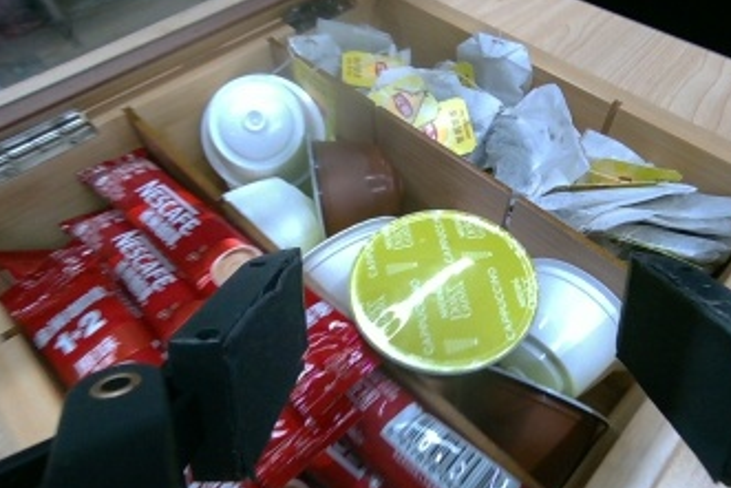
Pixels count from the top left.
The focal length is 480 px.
how wide is the yellow-topped capsule, more than 0.8in? (Y/N)
Y
